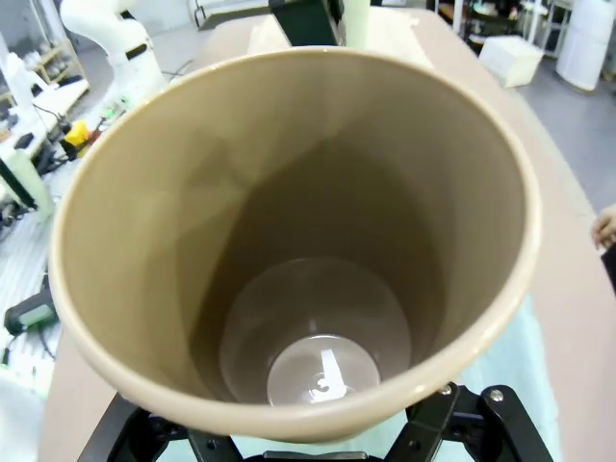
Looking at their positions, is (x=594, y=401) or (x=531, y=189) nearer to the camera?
(x=531, y=189)

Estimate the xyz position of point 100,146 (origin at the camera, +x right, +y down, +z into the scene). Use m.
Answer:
(-0.057, -0.025, 0.080)

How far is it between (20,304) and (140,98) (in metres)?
0.552

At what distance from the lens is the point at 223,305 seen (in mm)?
142

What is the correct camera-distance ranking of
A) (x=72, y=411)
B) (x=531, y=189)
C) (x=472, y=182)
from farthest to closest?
1. (x=72, y=411)
2. (x=472, y=182)
3. (x=531, y=189)

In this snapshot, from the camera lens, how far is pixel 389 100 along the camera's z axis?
10.0 cm

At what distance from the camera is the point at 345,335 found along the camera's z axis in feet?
0.517

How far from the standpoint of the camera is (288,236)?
0.482 feet

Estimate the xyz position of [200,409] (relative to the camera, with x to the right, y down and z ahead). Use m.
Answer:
(-0.017, 0.026, 0.046)

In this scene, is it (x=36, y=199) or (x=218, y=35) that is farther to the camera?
(x=218, y=35)

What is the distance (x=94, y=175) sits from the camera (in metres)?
0.078

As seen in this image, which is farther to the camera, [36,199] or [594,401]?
[36,199]

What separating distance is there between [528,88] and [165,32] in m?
3.898

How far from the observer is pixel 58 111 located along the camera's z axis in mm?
825

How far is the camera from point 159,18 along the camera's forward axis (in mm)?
3282

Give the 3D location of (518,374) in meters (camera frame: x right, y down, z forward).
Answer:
(0.163, 0.107, 0.229)

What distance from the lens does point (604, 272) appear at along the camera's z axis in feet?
0.922

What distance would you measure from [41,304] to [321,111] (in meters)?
0.571

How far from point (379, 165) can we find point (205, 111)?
0.061m

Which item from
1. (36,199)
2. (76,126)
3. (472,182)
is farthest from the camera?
(76,126)

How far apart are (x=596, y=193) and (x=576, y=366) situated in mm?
1818

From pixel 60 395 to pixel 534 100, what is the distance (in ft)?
8.961

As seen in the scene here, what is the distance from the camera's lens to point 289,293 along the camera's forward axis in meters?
0.158
